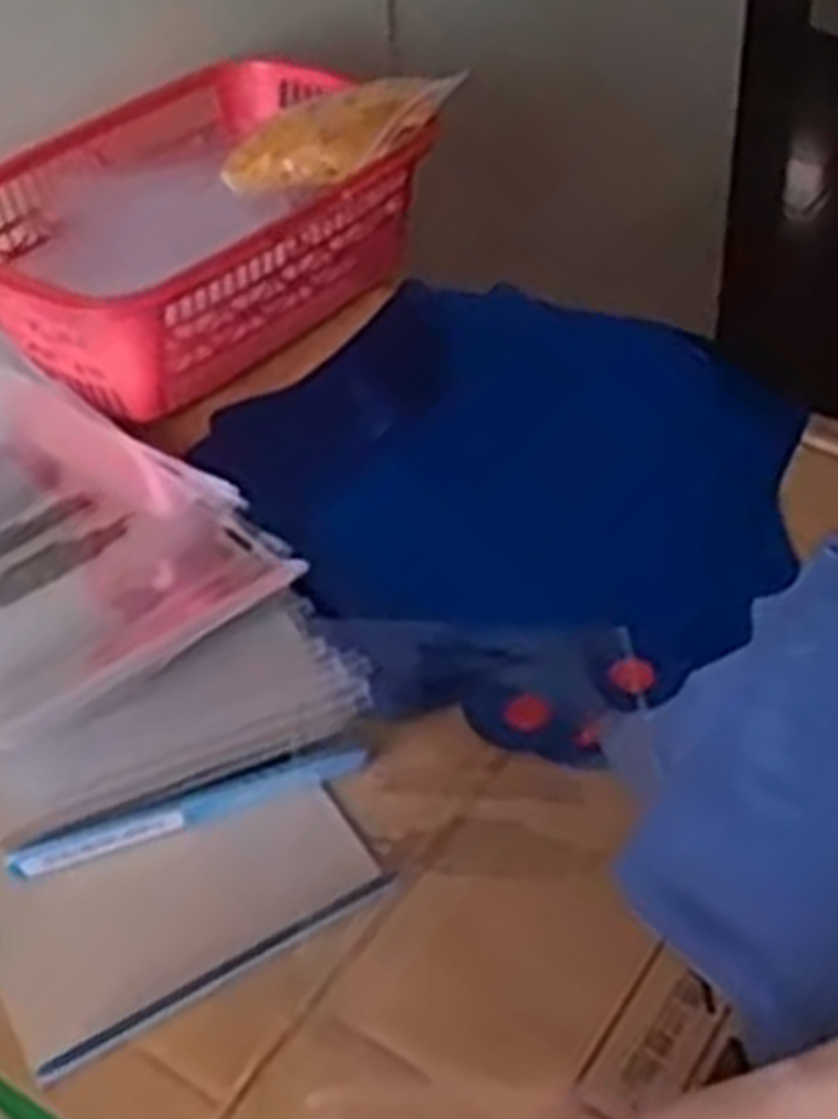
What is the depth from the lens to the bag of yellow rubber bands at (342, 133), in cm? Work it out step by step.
Opposite edges: (223, 162), (454, 89)
Real size parallel to the image plane: about 11.0 cm
Apparent size = sqrt((454 - 223)^2 + (162 - 89)^2) = 242 px
Focal length: about 1580 px
Distance = focal length * real size / apparent size = 1580 * 11.0 / 242 = 71.8 cm
